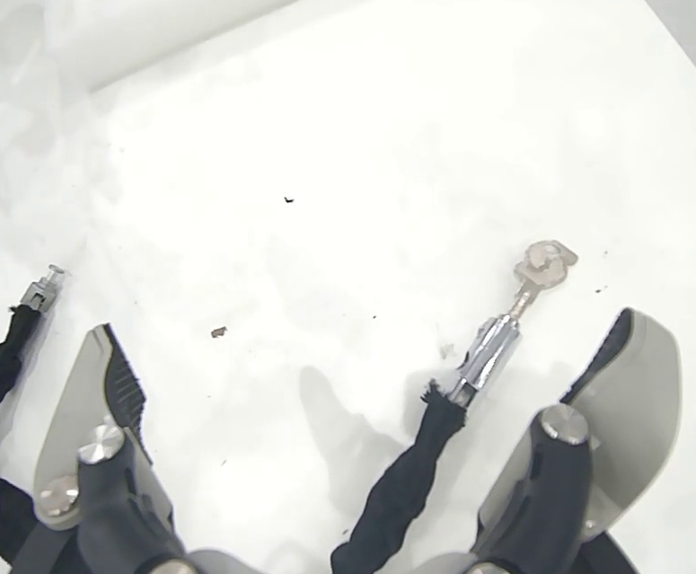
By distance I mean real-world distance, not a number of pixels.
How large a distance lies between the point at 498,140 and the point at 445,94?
0.046m

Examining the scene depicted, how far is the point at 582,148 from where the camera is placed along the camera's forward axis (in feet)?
0.764

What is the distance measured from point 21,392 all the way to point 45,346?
36 millimetres

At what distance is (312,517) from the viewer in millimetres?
217

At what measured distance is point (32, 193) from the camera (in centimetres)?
33.9

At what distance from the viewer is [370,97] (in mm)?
278

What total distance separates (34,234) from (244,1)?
0.238 metres

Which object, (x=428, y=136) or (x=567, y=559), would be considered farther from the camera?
(x=428, y=136)

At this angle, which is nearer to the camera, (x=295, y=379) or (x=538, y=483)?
(x=538, y=483)

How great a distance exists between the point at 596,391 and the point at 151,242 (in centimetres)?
28.5

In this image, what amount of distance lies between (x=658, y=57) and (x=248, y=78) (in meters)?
0.260

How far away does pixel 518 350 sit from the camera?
0.214 m

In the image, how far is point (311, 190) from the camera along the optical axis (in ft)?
0.889

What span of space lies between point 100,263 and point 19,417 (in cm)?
11.9

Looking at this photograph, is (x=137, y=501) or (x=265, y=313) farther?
(x=265, y=313)

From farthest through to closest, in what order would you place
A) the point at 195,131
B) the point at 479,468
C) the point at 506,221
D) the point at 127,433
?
1. the point at 195,131
2. the point at 506,221
3. the point at 479,468
4. the point at 127,433

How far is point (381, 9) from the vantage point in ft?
0.970

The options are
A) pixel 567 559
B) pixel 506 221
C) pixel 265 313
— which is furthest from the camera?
pixel 265 313

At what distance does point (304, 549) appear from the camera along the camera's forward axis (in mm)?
214

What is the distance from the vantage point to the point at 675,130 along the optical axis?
0.221m

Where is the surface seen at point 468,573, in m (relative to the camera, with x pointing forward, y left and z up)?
(0.058, -0.017, -0.041)

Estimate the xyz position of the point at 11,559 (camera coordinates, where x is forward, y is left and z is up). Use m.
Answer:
(0.243, 0.209, -0.168)

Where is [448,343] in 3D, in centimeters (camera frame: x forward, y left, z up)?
(22.4, -5.0, -3.0)
